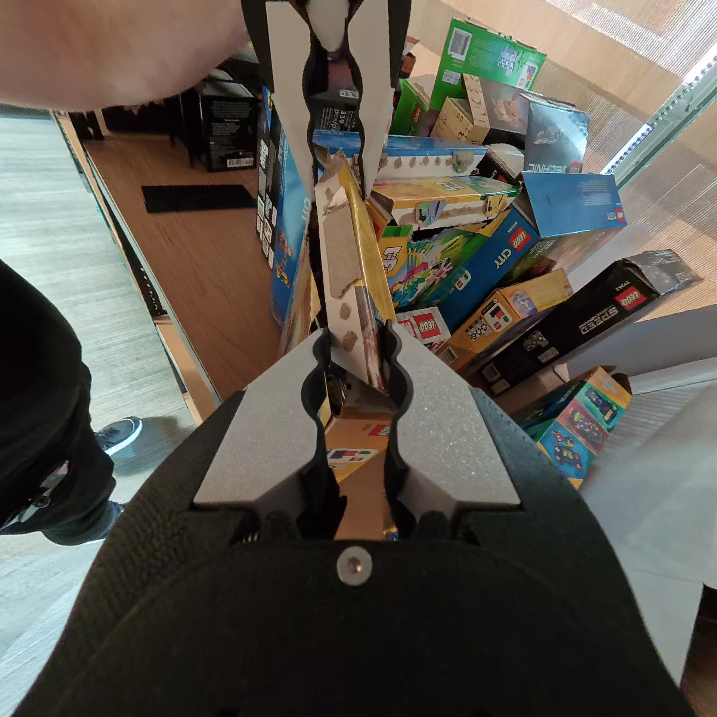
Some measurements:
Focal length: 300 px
Prompt: whats closer to the camera point 107,406 or point 447,517
Response: point 447,517

Prompt: Kindly provide the distance between point 5,206 and point 115,246. (Unit: centimeters)
Response: 62.3 centimeters

Prompt: What distance separates point 408,428 from the camera? (Unit: centimeters)
Response: 8.0 centimeters

Prompt: Point 395,197 vs point 5,206: is the first one nearer the camera? Return a boolean.
Response: true

Prompt: Please tell me the depth of point 329,454 as seen from the camera. (Unit: centimeters)
Response: 18.0 centimeters

Prompt: Report the depth value at point 115,246. (Unit: centimeters)
Response: 185.7 centimeters

